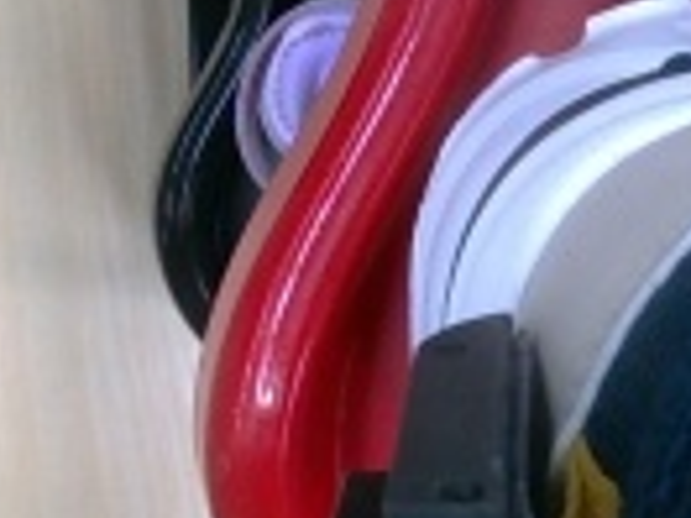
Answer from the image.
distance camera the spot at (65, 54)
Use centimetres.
45.7

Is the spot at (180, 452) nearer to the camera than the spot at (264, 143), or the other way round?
spot at (264, 143)

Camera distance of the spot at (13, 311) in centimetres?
47.1

